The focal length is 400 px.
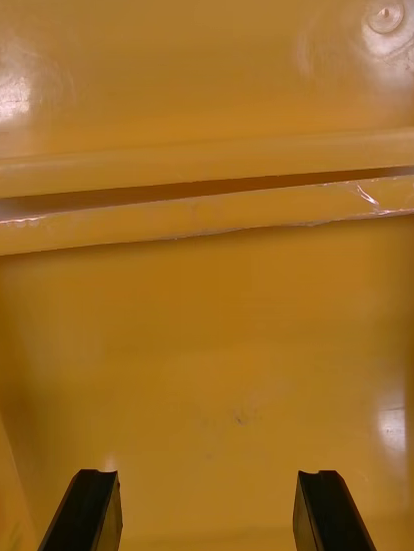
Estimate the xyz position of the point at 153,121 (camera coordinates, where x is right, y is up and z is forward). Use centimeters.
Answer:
(-2.9, 8.3, 21.4)

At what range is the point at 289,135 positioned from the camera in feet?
0.710

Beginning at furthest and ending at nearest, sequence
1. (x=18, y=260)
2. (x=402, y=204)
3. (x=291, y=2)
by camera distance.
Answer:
1. (x=18, y=260)
2. (x=291, y=2)
3. (x=402, y=204)

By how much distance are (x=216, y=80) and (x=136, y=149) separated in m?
0.055

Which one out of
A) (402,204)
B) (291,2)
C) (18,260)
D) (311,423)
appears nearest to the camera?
(402,204)

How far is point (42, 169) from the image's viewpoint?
16.0cm

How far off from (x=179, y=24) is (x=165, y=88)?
31mm

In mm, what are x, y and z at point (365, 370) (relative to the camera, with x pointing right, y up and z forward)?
(102, -62, 251)

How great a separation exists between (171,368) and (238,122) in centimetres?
15.1

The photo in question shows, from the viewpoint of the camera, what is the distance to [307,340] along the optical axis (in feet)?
0.806

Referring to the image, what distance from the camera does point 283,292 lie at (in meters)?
0.238

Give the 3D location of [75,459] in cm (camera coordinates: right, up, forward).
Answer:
(-9.0, -12.6, 26.4)

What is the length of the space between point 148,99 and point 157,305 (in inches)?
4.53

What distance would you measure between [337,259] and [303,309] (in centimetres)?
3.7

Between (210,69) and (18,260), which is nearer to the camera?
(210,69)

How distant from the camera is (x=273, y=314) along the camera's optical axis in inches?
9.50

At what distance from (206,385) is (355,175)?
0.156m

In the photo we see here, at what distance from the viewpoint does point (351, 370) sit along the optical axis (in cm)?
25.1

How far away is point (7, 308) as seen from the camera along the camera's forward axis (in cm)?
23.8

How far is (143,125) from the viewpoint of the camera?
8.44 inches

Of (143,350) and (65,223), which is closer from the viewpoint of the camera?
(65,223)

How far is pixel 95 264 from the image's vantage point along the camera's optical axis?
0.761ft

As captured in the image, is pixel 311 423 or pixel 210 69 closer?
pixel 210 69
